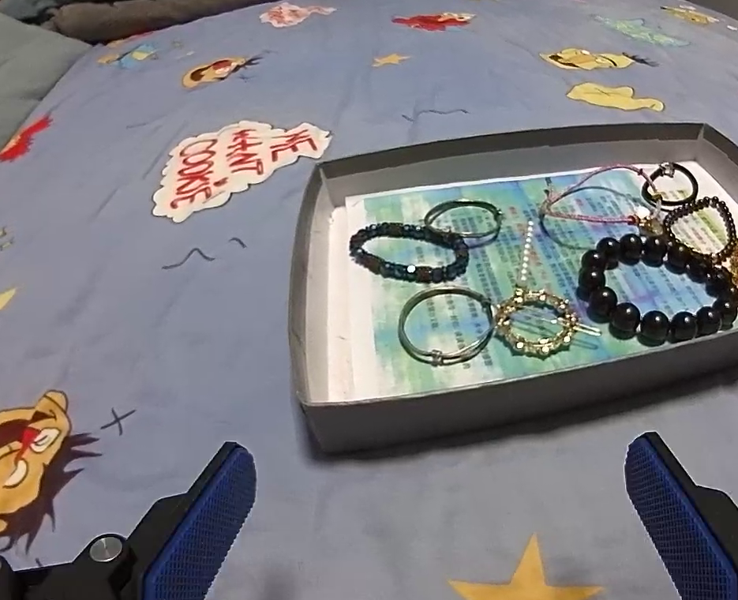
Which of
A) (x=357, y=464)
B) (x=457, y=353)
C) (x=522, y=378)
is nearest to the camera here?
(x=522, y=378)

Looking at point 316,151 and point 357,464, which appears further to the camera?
point 316,151

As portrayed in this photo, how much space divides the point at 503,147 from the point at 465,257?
97 mm

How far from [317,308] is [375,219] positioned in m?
0.088

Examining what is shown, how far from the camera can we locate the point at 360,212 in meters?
0.311

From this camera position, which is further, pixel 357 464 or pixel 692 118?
pixel 692 118

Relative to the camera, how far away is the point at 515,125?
0.373 m

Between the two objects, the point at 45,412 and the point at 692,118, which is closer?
the point at 45,412

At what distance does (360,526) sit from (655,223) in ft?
0.789

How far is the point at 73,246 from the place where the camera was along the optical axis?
33.1 centimetres

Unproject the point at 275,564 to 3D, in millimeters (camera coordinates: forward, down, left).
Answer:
(157, 96, 37)

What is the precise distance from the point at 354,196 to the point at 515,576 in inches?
9.86

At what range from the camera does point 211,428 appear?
211 mm

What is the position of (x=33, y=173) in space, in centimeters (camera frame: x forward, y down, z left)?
(44.0, -14.1, 38.5)

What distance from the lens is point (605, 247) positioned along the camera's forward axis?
0.241 metres

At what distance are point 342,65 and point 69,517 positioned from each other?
1.787 ft

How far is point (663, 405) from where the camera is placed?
6.91 inches

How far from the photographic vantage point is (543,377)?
0.164 metres

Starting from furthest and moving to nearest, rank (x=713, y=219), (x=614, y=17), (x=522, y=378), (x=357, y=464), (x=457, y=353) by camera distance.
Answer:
(x=614, y=17), (x=713, y=219), (x=457, y=353), (x=357, y=464), (x=522, y=378)

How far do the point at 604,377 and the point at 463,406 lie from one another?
2.19 inches

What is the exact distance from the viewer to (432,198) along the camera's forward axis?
1.024ft

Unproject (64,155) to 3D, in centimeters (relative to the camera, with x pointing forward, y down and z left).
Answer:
(46.1, -16.3, 35.6)

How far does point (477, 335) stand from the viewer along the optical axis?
0.224m
